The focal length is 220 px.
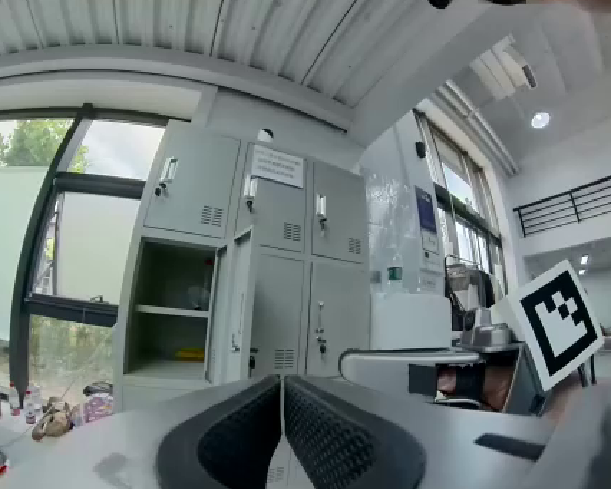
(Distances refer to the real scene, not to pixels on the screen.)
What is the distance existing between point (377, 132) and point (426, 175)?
980 mm

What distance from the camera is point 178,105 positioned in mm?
1343

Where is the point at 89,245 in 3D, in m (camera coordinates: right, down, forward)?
(-1.396, -0.032, 1.018)

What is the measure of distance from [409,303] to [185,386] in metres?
0.922

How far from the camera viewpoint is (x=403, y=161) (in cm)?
220.6

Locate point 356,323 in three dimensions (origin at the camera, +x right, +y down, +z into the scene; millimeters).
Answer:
(209, 311, 827)

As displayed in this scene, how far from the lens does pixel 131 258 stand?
1.691 ft

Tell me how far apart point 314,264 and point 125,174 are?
4.804 ft

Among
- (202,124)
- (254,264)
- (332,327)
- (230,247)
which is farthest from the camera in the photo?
(202,124)

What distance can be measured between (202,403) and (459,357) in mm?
147

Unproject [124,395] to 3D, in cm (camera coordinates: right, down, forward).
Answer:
(-50.4, 41.8, 39.4)

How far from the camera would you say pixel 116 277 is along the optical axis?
107.2 centimetres

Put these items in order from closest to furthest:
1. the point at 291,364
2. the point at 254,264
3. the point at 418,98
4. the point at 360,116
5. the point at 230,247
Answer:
the point at 254,264 < the point at 230,247 < the point at 291,364 < the point at 418,98 < the point at 360,116

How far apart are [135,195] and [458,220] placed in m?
4.217

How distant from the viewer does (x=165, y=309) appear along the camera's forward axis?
0.532m

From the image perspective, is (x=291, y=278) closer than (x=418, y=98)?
Yes

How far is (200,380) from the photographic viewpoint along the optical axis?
516 millimetres

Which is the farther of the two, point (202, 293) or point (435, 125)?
point (435, 125)

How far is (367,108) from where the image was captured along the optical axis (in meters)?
1.668

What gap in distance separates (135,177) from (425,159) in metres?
2.963

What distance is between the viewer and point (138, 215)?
556mm

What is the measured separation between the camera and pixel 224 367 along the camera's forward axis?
1.430ft

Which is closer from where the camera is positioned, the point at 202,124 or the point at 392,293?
the point at 392,293
